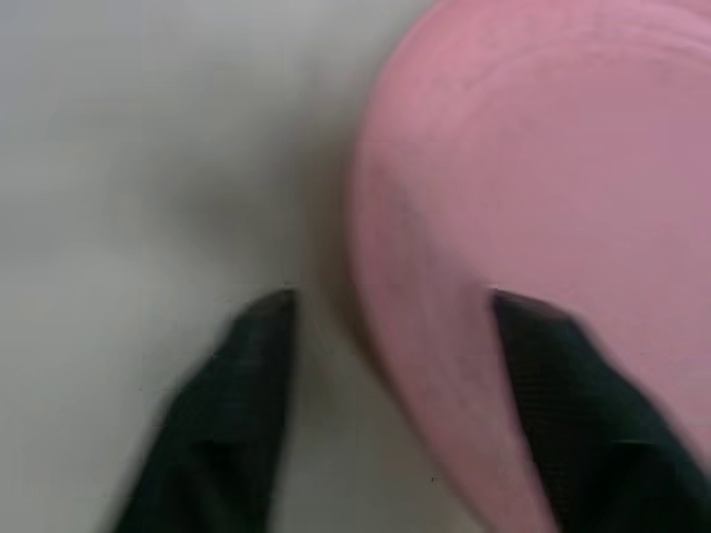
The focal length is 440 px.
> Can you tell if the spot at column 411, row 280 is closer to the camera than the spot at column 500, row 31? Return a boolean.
True
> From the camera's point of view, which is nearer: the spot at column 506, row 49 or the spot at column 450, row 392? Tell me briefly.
The spot at column 450, row 392 is in front.
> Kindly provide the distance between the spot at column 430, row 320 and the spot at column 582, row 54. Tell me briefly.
That's roughly 11.1 centimeters.
